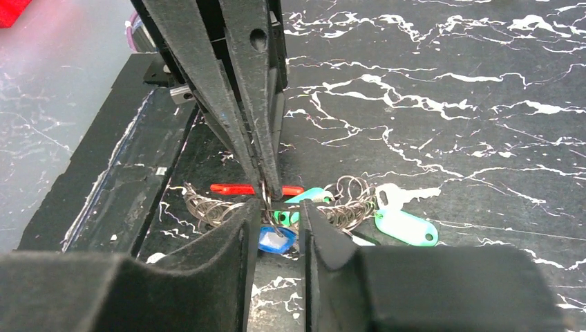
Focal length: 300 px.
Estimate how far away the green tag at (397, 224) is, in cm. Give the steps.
Real size ~ 5.0 cm
Edges: (375, 215), (437, 240)
Size in pixels = sqrt((437 - 375)**2 + (240 - 215)**2) = 67 px
Distance from the camera = focal length * real size / size in pixels = 300 * 5.0 / 67 = 22.4 cm
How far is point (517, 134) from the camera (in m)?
0.27
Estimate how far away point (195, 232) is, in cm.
26.2
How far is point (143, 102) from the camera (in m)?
0.35
